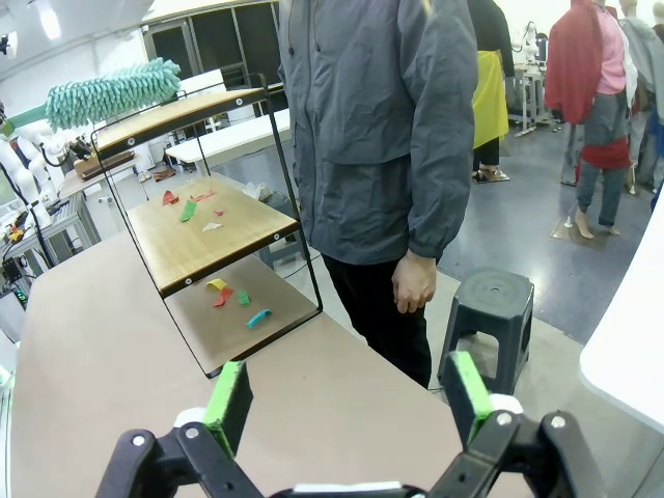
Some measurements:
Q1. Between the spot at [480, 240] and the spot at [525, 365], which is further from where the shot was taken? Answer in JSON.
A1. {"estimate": "spot at [480, 240]"}

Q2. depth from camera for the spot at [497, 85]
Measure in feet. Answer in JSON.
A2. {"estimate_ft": 7.9}

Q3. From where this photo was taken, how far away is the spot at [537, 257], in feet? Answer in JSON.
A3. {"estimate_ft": 6.1}

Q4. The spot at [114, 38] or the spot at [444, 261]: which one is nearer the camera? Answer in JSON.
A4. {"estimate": "spot at [444, 261]"}

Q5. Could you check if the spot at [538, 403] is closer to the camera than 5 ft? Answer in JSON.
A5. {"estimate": true}

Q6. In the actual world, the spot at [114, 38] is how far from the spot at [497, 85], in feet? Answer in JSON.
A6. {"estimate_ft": 18.4}

